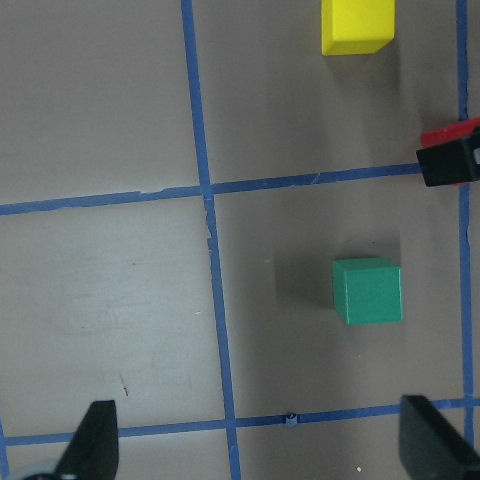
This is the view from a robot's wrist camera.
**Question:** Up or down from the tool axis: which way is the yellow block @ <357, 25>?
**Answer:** Move up.

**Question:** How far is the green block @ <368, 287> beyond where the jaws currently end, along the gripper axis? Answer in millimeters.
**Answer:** 241mm in the pointing direction.

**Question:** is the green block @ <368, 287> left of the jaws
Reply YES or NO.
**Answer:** NO

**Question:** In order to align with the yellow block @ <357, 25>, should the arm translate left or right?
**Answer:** Going by the photo, right.

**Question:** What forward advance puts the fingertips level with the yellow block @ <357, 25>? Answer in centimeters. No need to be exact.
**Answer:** The yellow block @ <357, 25>: 23cm.

